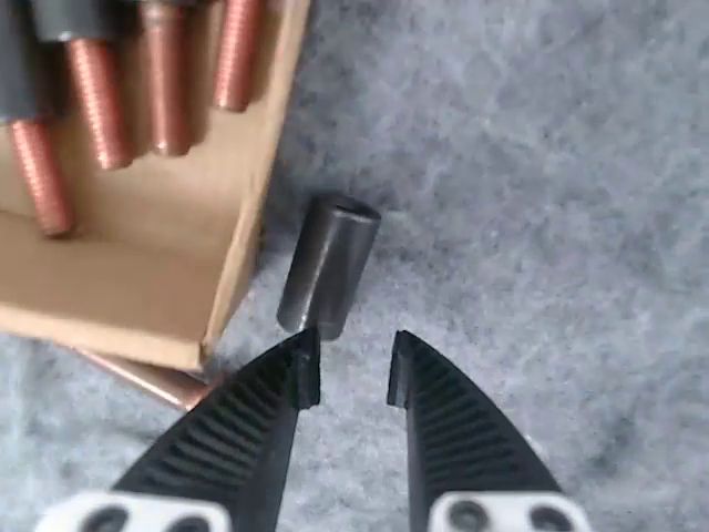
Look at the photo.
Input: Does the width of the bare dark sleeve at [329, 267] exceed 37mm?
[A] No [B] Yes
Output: A
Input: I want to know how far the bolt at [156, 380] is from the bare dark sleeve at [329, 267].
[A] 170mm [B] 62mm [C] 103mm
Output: B
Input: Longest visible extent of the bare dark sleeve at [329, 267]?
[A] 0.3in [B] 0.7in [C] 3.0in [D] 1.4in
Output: D
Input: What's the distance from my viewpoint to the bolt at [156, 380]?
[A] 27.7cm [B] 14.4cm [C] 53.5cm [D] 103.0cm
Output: B
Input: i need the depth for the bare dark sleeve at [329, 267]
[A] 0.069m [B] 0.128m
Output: B
